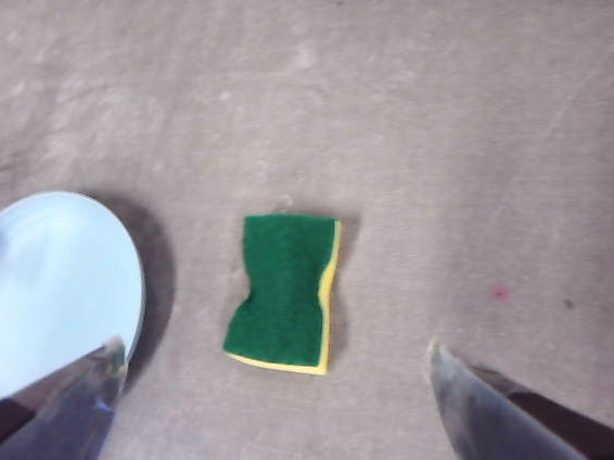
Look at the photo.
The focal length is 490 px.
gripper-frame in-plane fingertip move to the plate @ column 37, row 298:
20.4 centimeters left; 11.0 centimeters down.
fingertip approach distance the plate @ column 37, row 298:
26.2 centimeters.
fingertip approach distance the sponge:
17.0 centimeters.
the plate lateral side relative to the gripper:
Left.
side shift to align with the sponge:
0.6 centimeters right.
